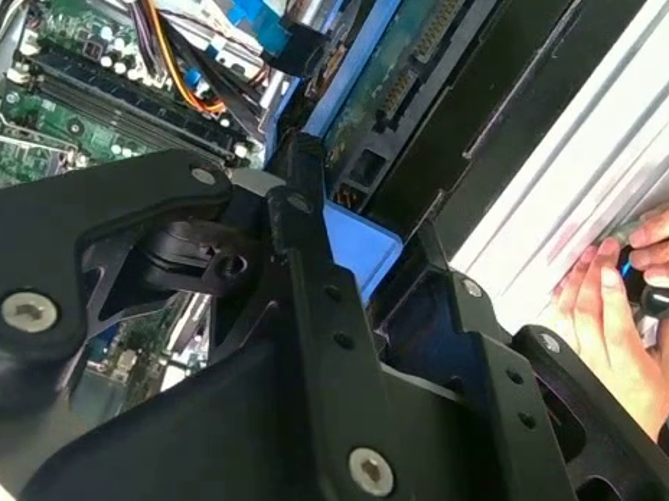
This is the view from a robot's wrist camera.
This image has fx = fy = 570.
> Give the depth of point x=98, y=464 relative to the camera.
6 centimetres or so.
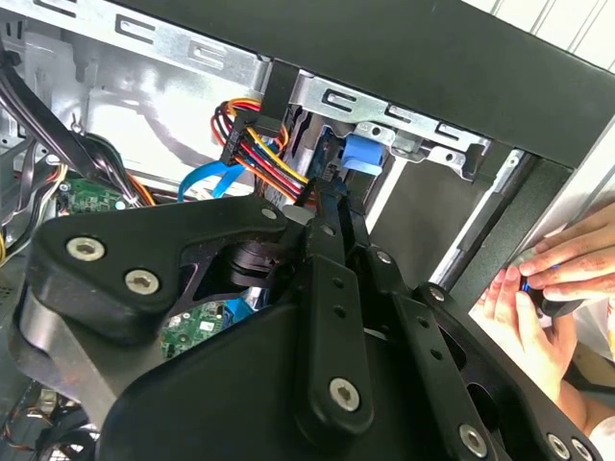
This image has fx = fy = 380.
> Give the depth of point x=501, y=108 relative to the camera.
14 centimetres or so.
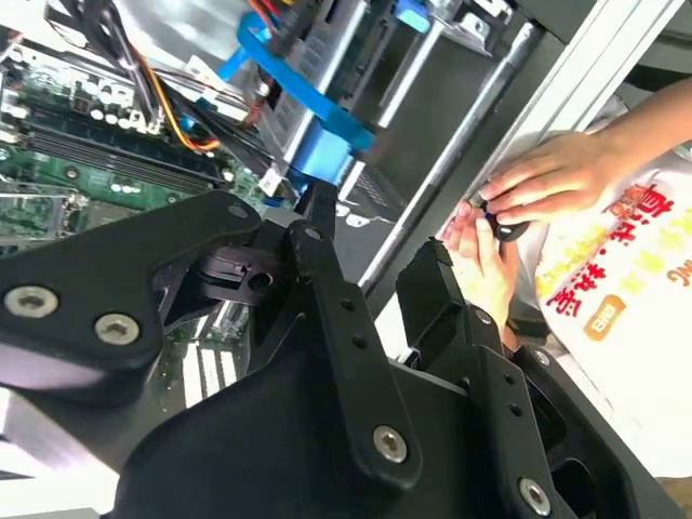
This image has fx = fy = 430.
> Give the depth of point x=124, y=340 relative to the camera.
6 centimetres or so.
